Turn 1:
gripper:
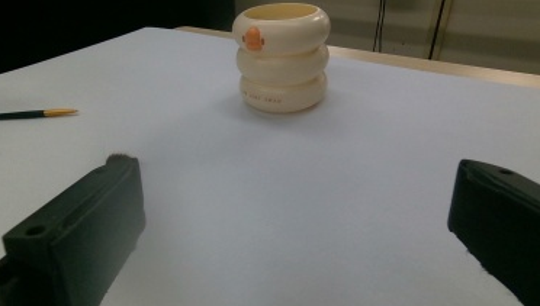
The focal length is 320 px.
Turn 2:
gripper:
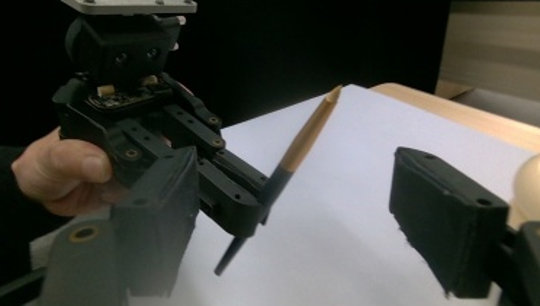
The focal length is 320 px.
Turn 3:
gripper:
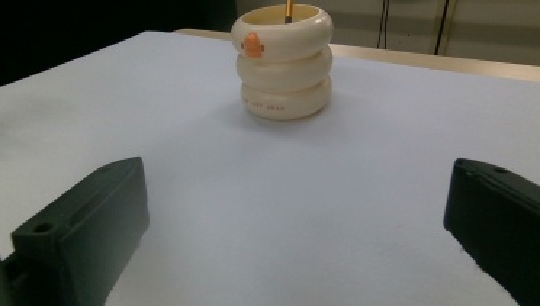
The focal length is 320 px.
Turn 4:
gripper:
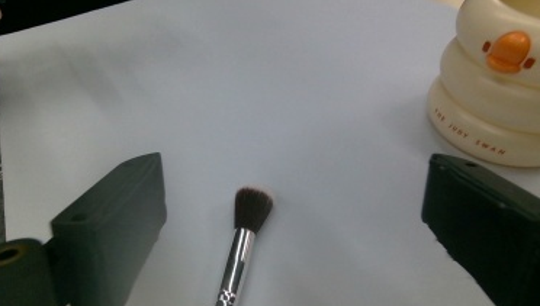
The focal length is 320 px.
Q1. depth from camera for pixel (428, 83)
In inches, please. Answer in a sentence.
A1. It's about 11.5 inches away.

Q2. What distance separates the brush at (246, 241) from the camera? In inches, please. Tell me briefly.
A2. Approximately 7.5 inches.

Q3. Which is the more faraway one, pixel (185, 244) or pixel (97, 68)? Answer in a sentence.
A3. Pixel (97, 68) sits farther back.

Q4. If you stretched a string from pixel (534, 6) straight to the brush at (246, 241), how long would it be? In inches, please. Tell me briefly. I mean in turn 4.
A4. Best guess: 9.9 inches.

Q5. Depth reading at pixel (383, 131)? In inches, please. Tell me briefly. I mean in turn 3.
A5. 12.1 inches.

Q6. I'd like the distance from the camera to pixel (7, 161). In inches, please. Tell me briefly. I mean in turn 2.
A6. Around 8.9 inches.

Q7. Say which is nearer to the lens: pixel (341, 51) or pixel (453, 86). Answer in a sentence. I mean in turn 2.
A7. Pixel (341, 51) is closer.

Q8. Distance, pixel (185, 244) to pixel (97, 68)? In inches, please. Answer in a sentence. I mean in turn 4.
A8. I'd say 9.9 inches.

